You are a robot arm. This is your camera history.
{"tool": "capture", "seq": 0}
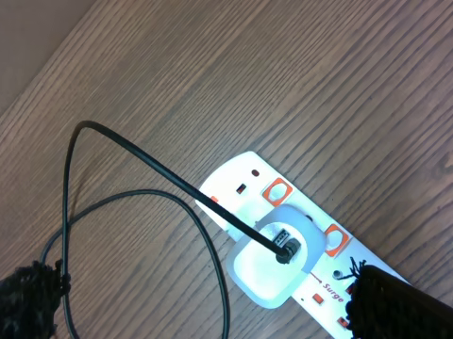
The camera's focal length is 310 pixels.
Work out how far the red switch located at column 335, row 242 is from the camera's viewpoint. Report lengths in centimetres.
23.1 cm
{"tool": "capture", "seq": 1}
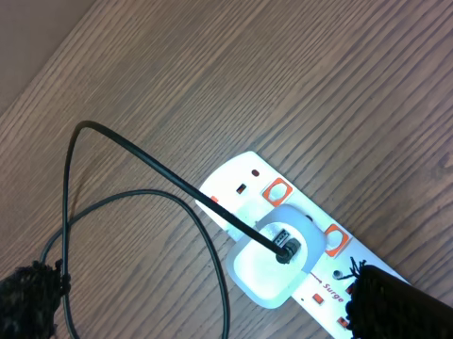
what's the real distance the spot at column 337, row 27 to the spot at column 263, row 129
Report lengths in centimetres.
11.2 cm
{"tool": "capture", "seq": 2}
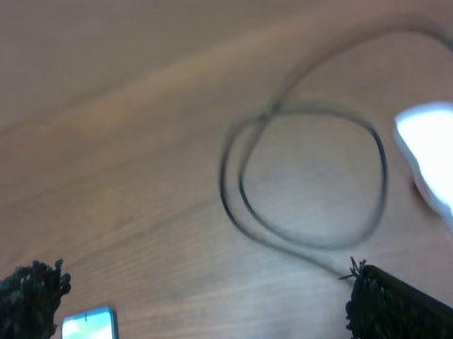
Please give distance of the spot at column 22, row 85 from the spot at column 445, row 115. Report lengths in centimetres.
60.6 cm
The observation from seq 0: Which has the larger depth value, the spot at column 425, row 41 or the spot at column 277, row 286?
the spot at column 425, row 41
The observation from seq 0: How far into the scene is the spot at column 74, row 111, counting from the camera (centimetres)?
33.1 cm
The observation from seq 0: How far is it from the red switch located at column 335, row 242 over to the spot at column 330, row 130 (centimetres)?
9.5 cm
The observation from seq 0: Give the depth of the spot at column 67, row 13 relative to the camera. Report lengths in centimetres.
33.0 cm
